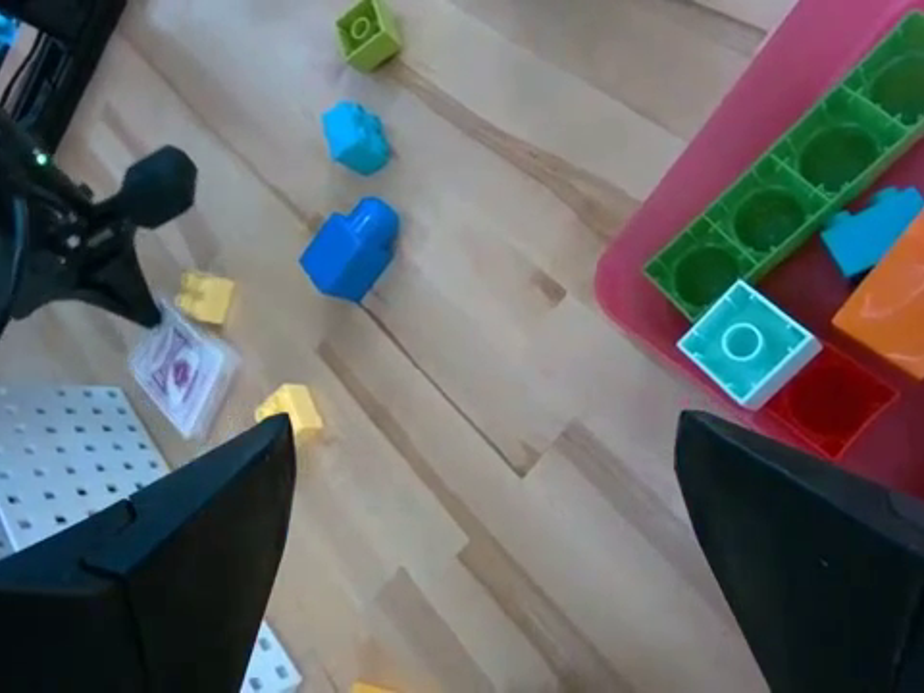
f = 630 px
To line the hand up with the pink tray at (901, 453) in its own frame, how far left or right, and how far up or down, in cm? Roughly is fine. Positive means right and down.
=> (+16, +6)
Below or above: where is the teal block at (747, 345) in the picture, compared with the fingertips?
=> Above.
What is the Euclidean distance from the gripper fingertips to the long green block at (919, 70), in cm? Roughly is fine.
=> 22
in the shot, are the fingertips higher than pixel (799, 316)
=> No.
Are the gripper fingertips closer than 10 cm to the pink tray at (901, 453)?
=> No.
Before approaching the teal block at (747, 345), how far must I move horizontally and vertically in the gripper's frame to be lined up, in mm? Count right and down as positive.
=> (+95, +20)
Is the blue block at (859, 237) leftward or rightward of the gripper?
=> right
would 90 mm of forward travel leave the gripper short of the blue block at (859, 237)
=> Yes.
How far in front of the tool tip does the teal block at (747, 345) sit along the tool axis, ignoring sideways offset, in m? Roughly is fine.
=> 0.10
